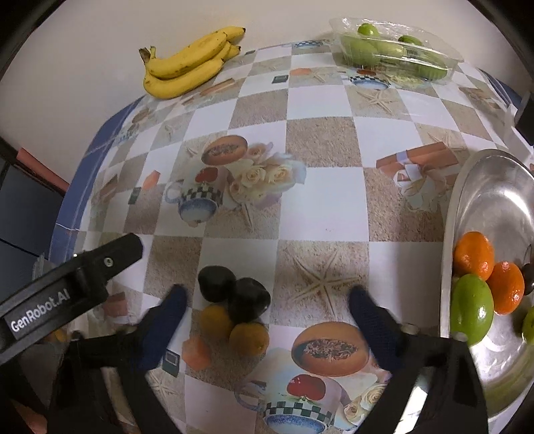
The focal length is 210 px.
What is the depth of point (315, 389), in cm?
10.6
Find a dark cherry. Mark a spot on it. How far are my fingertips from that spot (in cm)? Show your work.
Where the fingertips would meet: at (267, 286), depth ~ 12.9 cm
Dark cherry: at (216, 279), depth ~ 13.5 cm
Forward = object depth - fingertip depth = 13.5 - 12.9 = 0.6 cm
Right of the fingertips ~ -3.5 cm
Down from the fingertips ~ -0.2 cm
Straight-line distance = sqrt(forward**2 + right**2 + down**2) = sqrt(0.6**2 + (-3.5)**2 + (-0.2)**2) = 3.6 cm
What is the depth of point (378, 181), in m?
0.140
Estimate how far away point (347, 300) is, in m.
0.123
